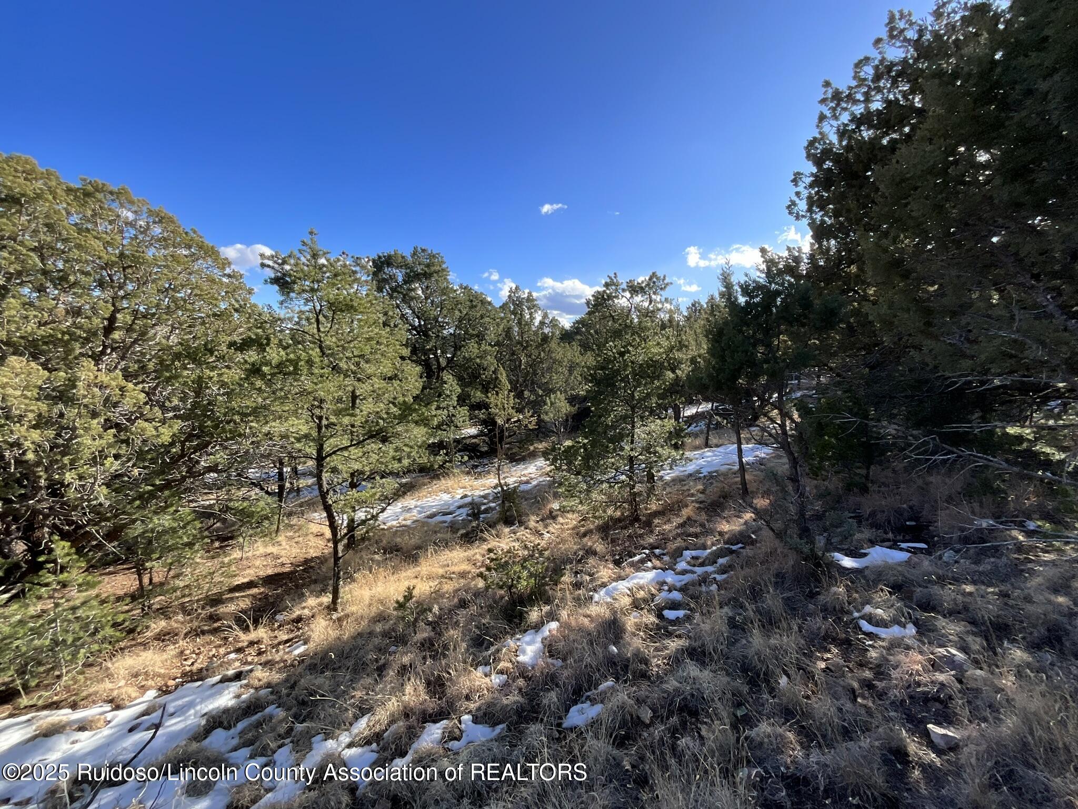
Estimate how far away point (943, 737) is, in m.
2.148
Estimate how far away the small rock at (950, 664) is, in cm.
267.6
